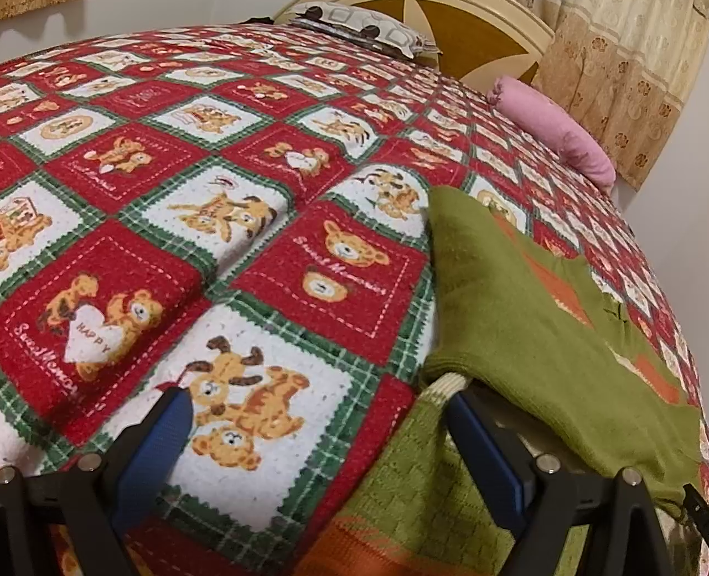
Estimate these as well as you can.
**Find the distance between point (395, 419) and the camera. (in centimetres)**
I'd estimate 13.1 centimetres.

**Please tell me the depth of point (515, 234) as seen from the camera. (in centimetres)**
The depth is 27.7 centimetres.

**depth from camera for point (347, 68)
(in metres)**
0.621 metres or so.

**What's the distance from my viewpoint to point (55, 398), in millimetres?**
Approximately 83 millimetres.

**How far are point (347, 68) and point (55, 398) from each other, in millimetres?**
Looks like 748 millimetres.

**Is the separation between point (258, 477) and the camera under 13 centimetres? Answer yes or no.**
Yes

